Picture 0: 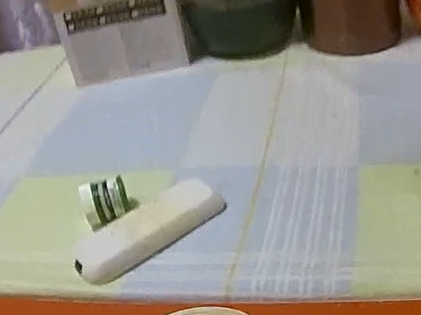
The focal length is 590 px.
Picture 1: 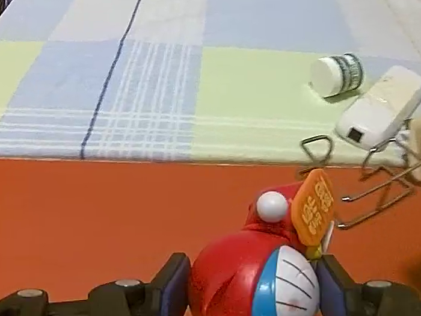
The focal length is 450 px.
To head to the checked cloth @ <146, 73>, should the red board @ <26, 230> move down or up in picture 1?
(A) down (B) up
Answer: (B) up
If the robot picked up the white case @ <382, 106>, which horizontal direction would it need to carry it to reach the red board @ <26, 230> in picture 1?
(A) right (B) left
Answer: (B) left
